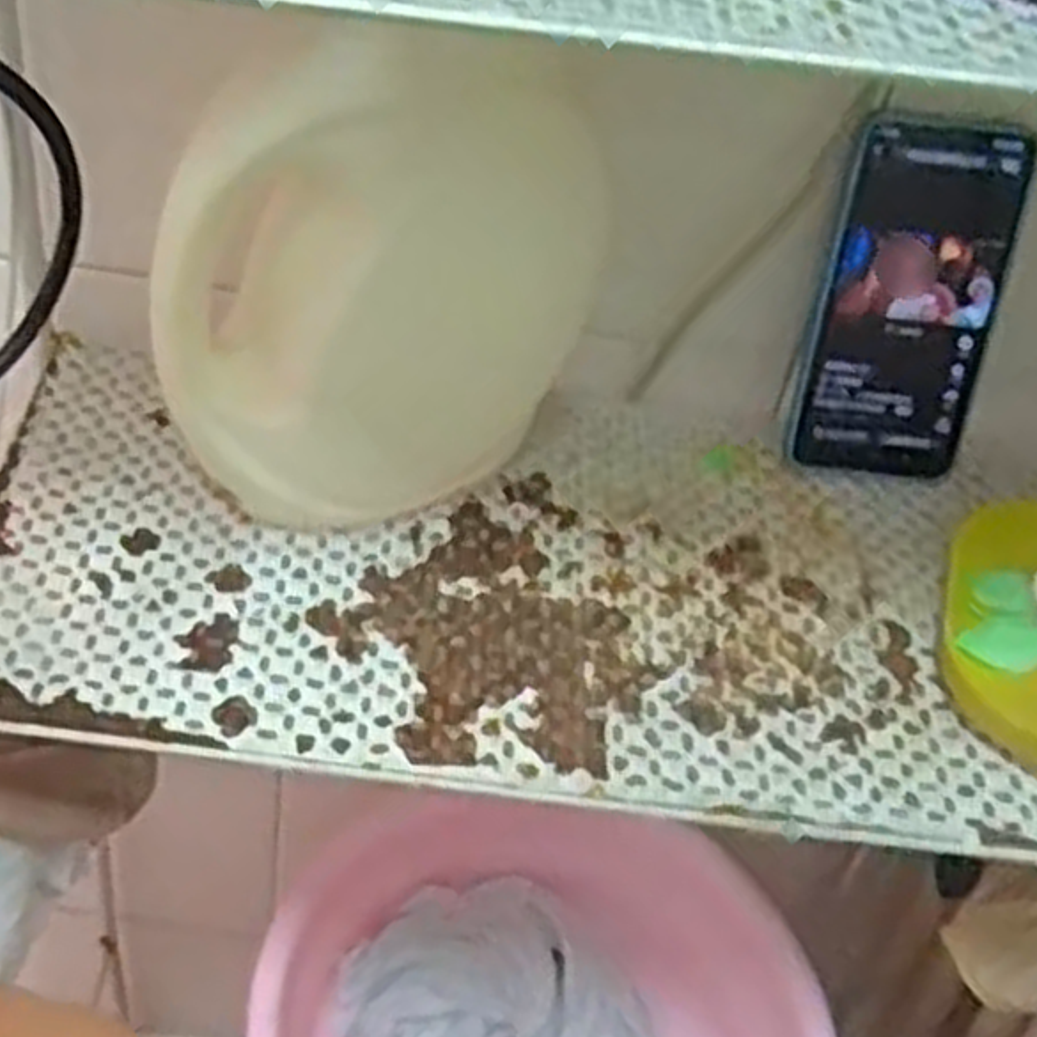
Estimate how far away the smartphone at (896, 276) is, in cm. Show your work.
Edges: (958, 122), (858, 472)
Physical size across the line of sight ≈ 17.3 cm
Apparent size = √((958 − 858)² + (472 − 122)²) = 364 px
Focal length ≈ 1390 px
Distance = focal length × physical size / apparent size = 1390 × 17.3 / 364 = 66.1 cm
